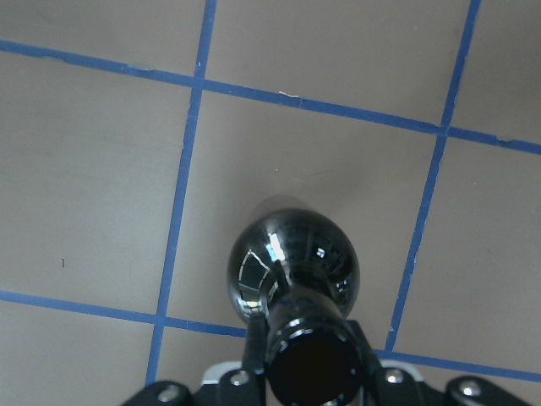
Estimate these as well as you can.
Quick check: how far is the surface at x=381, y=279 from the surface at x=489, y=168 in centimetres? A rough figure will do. 15 centimeters.
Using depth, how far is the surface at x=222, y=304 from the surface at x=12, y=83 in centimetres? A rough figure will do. 29 centimeters.
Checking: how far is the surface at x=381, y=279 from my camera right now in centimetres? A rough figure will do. 40 centimeters.
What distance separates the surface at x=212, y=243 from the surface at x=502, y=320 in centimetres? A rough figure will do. 32 centimeters.
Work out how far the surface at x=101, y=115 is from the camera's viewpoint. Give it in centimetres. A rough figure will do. 37 centimeters.
